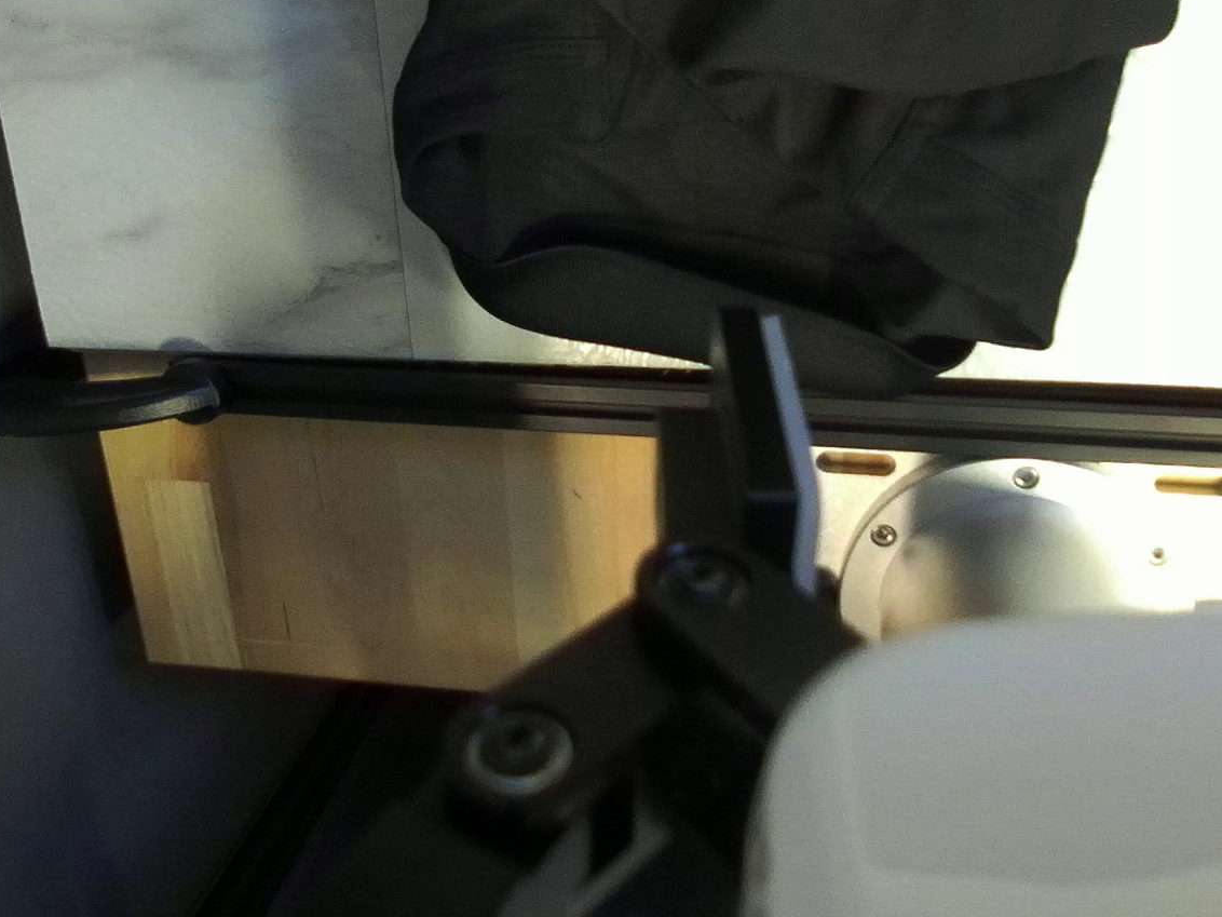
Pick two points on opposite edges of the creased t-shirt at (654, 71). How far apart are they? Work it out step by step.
Physical size ≈ 21.4 cm
Endpoints: (404, 71), (1119, 71)
Apparent size = 1119 - 404 = 715 px
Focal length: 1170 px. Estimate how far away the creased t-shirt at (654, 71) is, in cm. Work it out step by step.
Depth = focal length * physical size / apparent size = 1170 * 21.4 / 715 = 35.0 cm
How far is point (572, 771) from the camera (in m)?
0.09
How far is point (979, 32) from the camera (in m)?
0.33
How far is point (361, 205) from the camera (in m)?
0.43
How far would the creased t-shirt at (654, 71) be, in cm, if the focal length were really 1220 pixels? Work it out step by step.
Depth = focal length * physical size / apparent size = 1220 * 21.4 / 715 = 36.5 cm
